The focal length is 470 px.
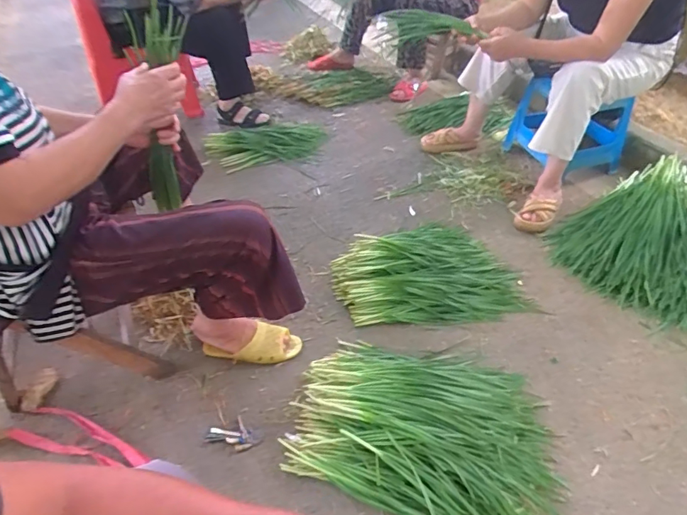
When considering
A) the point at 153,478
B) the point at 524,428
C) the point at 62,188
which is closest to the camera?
the point at 153,478

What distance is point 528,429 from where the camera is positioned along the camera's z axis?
3.222ft

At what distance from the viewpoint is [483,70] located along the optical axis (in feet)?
5.12

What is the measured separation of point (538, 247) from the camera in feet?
4.69

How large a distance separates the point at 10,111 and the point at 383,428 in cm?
83.2

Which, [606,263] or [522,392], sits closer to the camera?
[522,392]

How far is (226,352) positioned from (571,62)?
1235 millimetres

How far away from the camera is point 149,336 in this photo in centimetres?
115.9

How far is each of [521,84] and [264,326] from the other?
1.50 m

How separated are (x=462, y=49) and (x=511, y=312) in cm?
166.1

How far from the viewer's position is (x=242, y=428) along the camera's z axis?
0.99 m

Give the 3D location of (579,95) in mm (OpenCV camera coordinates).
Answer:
(663, -454, 1315)

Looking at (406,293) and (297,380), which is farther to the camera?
(406,293)

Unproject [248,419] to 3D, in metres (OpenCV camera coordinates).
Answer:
(-0.206, 0.353, 1.018)

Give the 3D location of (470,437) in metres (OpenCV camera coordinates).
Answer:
(0.250, 0.355, 0.923)

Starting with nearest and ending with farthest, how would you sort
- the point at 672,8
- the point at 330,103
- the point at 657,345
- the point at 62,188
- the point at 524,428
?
the point at 62,188 < the point at 524,428 < the point at 657,345 < the point at 672,8 < the point at 330,103

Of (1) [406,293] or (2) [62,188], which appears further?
(1) [406,293]

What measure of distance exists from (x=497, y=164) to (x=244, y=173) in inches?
36.48

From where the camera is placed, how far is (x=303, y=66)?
8.081ft

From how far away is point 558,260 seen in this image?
1.36 m

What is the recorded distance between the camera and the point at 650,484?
0.91 meters

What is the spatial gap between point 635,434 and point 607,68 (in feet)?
3.19

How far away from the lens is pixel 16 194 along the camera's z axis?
66.5 cm
